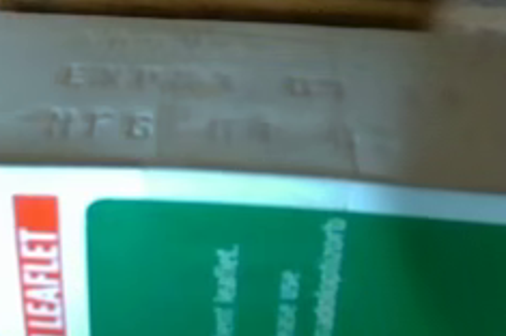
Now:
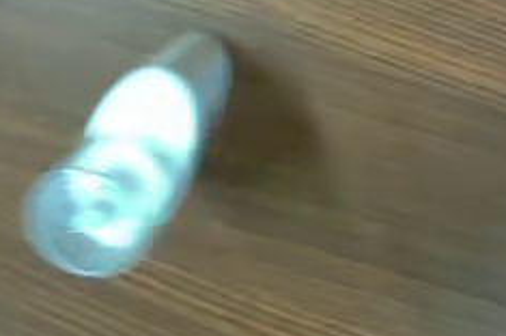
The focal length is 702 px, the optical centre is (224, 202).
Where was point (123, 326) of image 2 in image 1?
out of view
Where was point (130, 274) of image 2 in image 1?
out of view
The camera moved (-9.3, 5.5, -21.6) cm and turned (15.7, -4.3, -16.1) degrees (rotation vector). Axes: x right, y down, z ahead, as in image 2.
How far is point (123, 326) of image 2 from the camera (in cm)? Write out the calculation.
In image 1: out of view, so can't triangulate
Depth ≈ 35.2 cm
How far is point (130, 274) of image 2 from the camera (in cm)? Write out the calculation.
In image 1: out of view, so can't triangulate
Depth ≈ 34.1 cm
